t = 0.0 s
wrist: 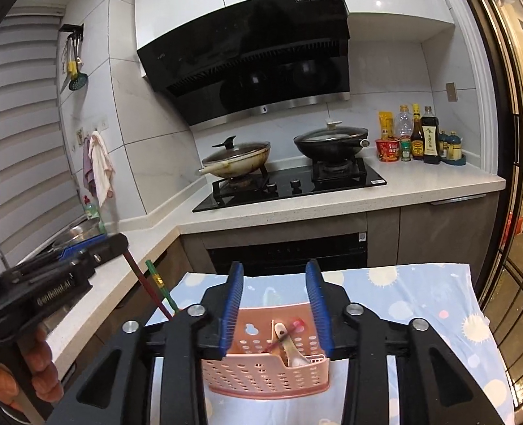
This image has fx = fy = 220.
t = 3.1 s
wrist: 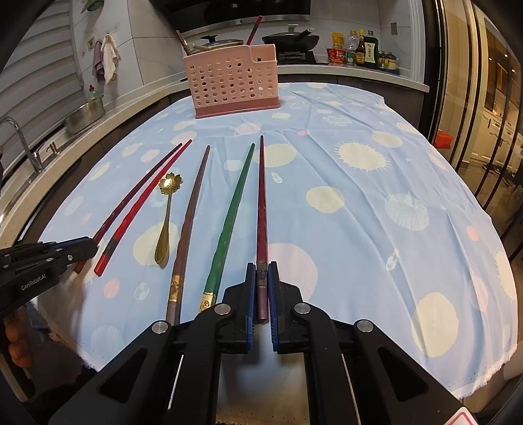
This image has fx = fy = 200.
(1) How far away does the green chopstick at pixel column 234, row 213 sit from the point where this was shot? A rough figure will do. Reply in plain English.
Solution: The camera is separated from the green chopstick at pixel column 234, row 213 by 17 cm.
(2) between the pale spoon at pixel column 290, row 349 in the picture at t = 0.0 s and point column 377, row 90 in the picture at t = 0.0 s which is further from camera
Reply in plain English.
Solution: When the pale spoon at pixel column 290, row 349 in the picture at t = 0.0 s and point column 377, row 90 in the picture at t = 0.0 s are compared by camera distance, the farther is point column 377, row 90 in the picture at t = 0.0 s.
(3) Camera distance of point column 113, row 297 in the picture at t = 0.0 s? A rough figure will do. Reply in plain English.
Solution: From the lens, point column 113, row 297 in the picture at t = 0.0 s is about 47 cm away.
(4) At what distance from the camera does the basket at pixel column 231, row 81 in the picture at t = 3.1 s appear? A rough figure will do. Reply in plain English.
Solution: Seen from the camera, the basket at pixel column 231, row 81 in the picture at t = 3.1 s lies at a depth of 33 cm.
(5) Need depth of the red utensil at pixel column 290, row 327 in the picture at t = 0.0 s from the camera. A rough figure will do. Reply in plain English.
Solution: From where the picture was taken, the red utensil at pixel column 290, row 327 in the picture at t = 0.0 s is about 25 cm away.
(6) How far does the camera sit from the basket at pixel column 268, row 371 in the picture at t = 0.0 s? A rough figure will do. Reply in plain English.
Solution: Looking through the camera, the basket at pixel column 268, row 371 in the picture at t = 0.0 s is about 20 cm away.
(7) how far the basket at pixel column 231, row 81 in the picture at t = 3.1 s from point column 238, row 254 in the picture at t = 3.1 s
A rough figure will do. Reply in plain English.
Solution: The distance from the basket at pixel column 231, row 81 in the picture at t = 3.1 s to point column 238, row 254 in the picture at t = 3.1 s is 35 cm.
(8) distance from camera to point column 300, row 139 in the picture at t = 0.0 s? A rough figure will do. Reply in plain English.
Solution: Relative to the camera, point column 300, row 139 in the picture at t = 0.0 s sits at a depth of 87 cm.
